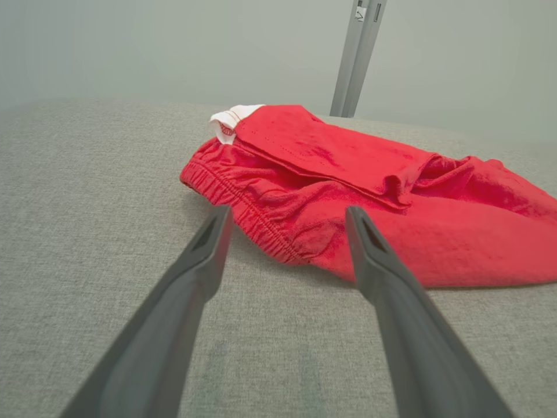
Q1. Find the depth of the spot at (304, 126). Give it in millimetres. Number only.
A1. 213

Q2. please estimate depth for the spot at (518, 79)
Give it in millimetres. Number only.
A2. 670

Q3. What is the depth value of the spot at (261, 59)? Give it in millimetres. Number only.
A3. 631

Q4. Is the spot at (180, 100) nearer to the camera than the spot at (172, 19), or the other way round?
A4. spot at (172, 19)

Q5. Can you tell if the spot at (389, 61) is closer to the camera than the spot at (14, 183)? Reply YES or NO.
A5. NO.

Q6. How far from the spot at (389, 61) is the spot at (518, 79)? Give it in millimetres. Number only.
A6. 344

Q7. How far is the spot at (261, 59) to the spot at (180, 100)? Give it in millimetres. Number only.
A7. 223

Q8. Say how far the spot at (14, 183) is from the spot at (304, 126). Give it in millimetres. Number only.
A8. 247

